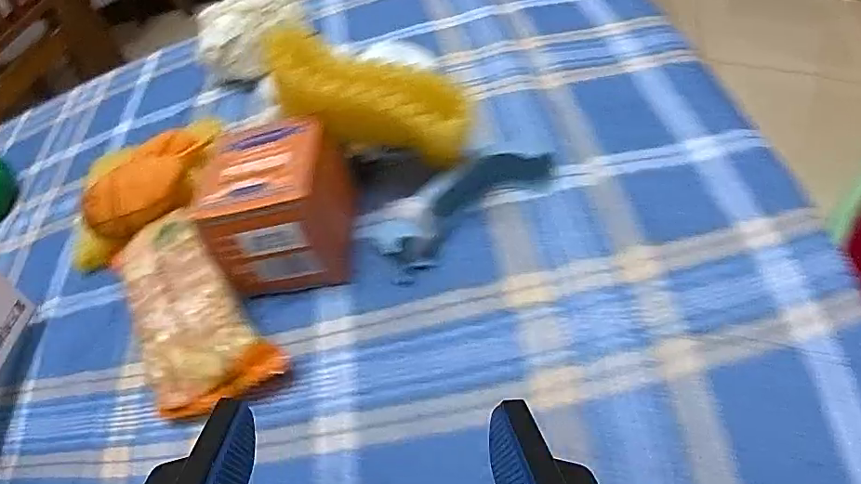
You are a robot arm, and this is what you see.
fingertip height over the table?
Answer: 1.3 in
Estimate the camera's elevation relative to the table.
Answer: 5.9 in
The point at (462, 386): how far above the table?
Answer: 0.0 in
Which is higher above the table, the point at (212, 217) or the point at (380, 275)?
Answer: the point at (212, 217)
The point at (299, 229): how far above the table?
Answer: 1.3 in
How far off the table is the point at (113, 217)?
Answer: 1.0 in
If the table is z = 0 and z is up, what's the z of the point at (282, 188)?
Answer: 1.8 in
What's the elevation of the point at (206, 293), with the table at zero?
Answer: 0.7 in
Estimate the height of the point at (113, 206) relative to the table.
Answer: 1.2 in
